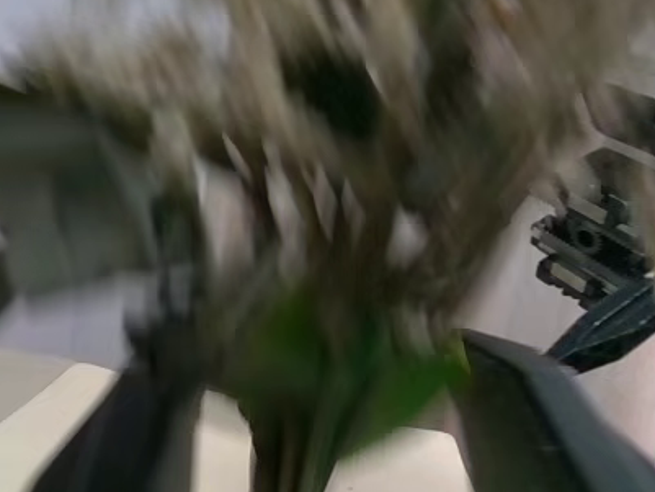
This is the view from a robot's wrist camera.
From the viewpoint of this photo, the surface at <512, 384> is 3.2 inches away.
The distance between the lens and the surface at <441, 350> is 3.3 inches.
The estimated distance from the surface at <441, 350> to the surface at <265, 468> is 1.1 inches.
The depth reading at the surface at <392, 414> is 3.3 inches.
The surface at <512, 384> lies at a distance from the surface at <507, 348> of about 0.3 inches.
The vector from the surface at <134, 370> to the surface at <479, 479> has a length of 1.9 inches.
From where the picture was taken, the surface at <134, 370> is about 3.3 inches away.
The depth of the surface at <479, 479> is 3.5 inches.
